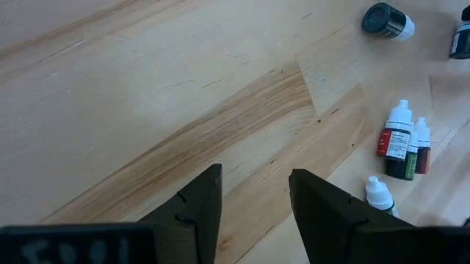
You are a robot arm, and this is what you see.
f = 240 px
- What would the red-labelled bottle near <393, 141> measure tip to tip? Use cm. Digits only.
= 4.7
